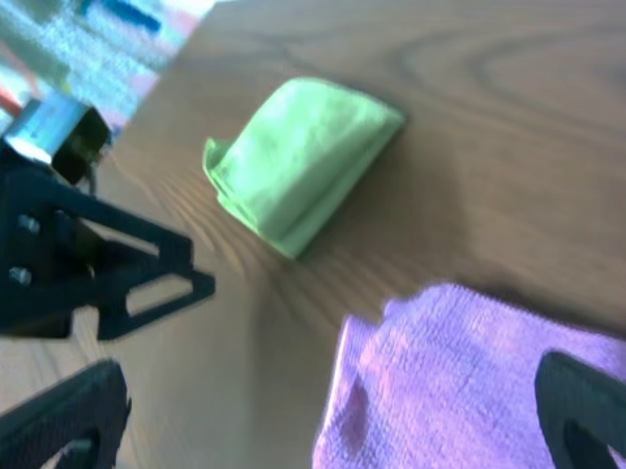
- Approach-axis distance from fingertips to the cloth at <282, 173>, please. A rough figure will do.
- Roughly 28cm.
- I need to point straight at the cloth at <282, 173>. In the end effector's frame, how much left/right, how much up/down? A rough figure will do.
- Left by 3cm; down by 3cm.
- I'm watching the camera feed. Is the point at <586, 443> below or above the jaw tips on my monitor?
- Below.
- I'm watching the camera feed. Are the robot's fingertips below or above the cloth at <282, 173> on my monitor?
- Below.
